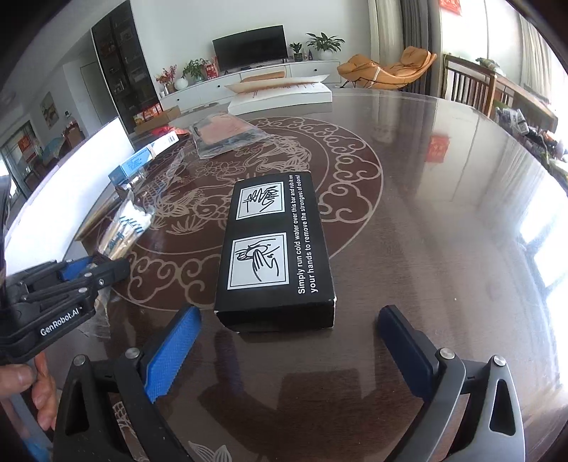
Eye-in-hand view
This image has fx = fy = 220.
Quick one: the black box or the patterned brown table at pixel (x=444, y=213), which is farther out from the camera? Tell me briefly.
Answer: Probably the patterned brown table.
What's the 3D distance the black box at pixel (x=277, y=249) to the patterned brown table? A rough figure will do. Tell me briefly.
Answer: Straight line: 0.16 m.
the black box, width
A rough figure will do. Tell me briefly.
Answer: Something like 0.06 m.
